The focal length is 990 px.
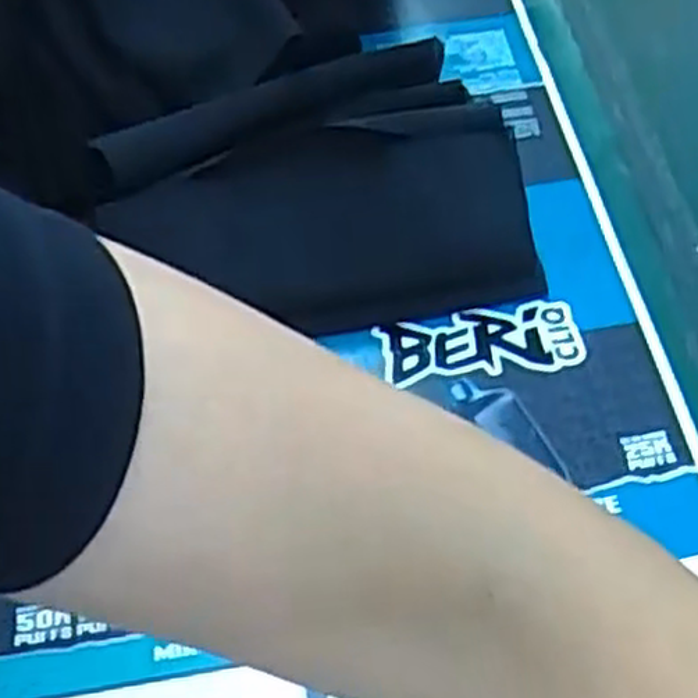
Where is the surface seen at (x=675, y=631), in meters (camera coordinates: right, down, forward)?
(0.078, 0.067, 0.223)

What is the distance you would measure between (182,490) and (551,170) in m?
0.339

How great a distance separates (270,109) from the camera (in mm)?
433

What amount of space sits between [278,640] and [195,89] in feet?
0.929

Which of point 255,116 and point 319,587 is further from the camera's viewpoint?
point 255,116

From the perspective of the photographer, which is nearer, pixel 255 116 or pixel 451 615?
pixel 451 615

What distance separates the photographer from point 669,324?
1.339 feet

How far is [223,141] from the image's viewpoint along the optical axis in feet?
1.406

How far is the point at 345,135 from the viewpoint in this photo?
42.1cm

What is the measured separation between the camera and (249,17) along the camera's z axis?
440mm

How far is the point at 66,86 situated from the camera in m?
0.427

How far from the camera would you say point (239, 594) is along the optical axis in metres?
0.199

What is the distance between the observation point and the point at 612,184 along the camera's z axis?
1.517ft

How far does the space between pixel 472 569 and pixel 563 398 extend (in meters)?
0.187

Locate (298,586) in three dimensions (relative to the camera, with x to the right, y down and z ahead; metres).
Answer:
(-0.010, 0.049, 0.201)

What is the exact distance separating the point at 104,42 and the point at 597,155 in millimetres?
220

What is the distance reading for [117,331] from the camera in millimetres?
186

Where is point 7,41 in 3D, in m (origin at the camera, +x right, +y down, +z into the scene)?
(-0.130, -0.118, 0.419)

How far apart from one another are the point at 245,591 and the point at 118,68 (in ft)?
0.976

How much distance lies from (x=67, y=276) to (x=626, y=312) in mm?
289
